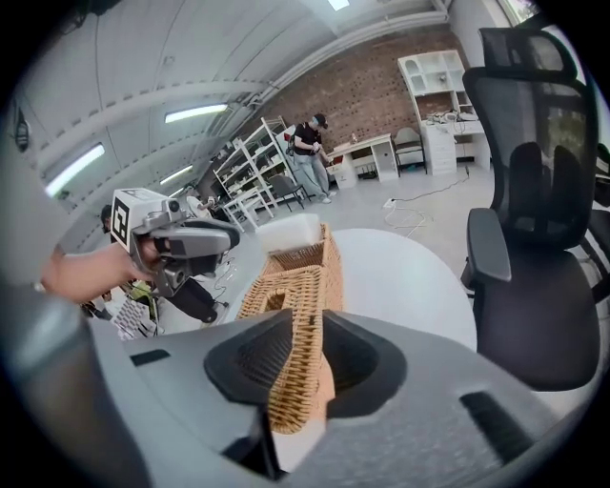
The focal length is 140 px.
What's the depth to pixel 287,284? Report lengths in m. 0.187 m
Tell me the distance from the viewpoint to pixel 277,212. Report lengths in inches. 135.5 in
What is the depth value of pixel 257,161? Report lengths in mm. 3551 mm
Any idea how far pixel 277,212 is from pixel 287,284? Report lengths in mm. 3397 mm
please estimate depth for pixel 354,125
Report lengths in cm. 230.3 cm
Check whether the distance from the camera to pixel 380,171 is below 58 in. nope
